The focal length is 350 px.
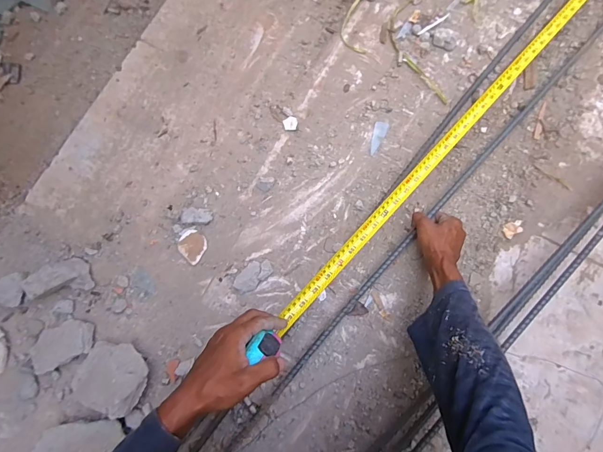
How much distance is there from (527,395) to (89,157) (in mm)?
908

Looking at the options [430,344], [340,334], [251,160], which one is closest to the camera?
[430,344]

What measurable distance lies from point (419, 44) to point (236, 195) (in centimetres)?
48.1

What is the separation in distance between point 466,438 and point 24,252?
780mm

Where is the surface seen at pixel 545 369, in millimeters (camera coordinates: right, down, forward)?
(417, 246, 588)

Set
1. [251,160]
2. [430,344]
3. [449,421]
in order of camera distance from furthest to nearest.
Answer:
[251,160] → [430,344] → [449,421]

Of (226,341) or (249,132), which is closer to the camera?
(226,341)

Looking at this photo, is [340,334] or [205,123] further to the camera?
[205,123]

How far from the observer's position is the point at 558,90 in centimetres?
67.6

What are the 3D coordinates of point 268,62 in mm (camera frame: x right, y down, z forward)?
(-65, -334, 725)

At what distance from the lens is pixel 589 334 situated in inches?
23.52

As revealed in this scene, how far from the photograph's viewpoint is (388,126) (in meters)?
0.686

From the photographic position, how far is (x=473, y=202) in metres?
0.650

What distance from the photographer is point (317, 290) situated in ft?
1.581

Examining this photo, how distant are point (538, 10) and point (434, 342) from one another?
0.721 m

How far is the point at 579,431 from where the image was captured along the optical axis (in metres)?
0.564

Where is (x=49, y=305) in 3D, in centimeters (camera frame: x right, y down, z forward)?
(-45.1, 14.3, 65.3)

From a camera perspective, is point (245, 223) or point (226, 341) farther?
point (245, 223)

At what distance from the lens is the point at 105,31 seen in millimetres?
776

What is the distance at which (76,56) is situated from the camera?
29.87 inches

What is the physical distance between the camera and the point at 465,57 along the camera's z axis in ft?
2.330

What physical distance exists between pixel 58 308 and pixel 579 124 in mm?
1029

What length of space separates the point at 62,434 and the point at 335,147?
66.3 centimetres
